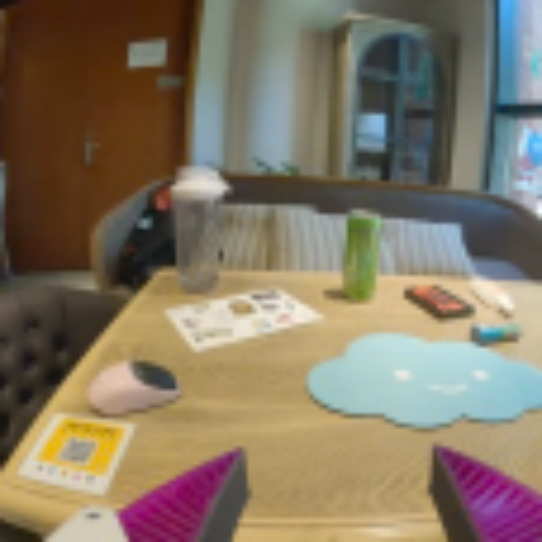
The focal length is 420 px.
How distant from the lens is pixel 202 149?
307.9 cm

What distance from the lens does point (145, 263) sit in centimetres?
141.9

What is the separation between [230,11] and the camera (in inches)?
111.01

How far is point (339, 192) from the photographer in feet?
5.732

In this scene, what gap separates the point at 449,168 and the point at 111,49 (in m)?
2.840

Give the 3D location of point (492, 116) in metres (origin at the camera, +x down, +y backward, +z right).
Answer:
(-1.035, -2.293, 1.394)

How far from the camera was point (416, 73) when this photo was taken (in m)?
2.684

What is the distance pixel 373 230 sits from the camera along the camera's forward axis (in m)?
0.679

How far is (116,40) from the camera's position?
2839 mm

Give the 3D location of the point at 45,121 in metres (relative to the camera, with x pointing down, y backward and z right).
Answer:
(-1.261, -2.943, -1.938)

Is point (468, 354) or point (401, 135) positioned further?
point (401, 135)

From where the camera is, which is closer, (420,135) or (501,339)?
(501,339)

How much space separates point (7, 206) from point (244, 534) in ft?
12.270

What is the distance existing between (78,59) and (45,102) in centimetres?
44.3

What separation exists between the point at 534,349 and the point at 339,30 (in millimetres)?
2868

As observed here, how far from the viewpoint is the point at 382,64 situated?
8.700 feet

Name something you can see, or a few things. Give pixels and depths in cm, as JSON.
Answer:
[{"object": "green bottle", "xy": [358, 254], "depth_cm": 69.2}, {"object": "yellow book", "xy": [78, 454], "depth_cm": 34.2}, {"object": "light blue cloud-shaped mouse mat", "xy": [430, 377], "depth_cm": 46.8}, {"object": "white mouse", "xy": [135, 382], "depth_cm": 41.3}, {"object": "wooden table", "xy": [320, 454], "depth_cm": 35.4}, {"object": "sofa", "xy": [320, 230], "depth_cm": 153.5}]

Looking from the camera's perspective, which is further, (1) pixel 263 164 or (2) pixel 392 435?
(1) pixel 263 164
